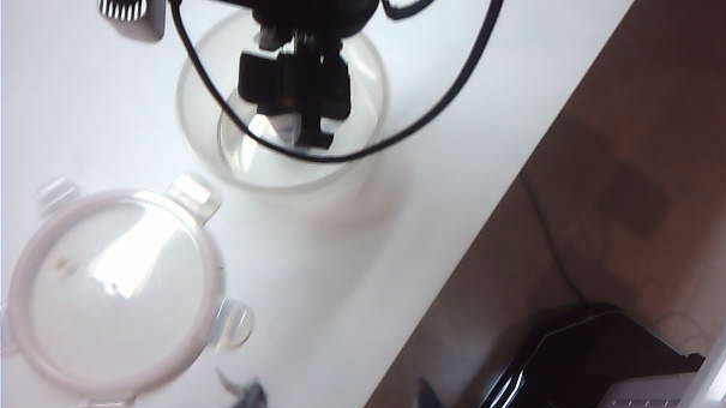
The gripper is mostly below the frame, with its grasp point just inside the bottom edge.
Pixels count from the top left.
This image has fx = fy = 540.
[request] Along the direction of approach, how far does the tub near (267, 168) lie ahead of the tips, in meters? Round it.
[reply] Approximately 0.34 m
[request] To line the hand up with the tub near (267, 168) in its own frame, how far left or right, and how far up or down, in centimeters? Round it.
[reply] Left 10 cm, then down 13 cm
